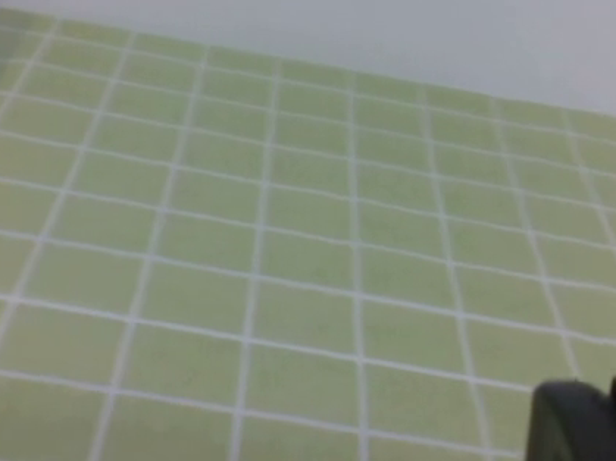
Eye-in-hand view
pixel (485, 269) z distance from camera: 0.54 metres
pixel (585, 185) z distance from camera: 0.65 metres
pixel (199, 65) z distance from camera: 0.69 metres
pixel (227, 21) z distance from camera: 0.72 metres
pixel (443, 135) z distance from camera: 0.67 metres
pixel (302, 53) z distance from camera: 0.74 metres
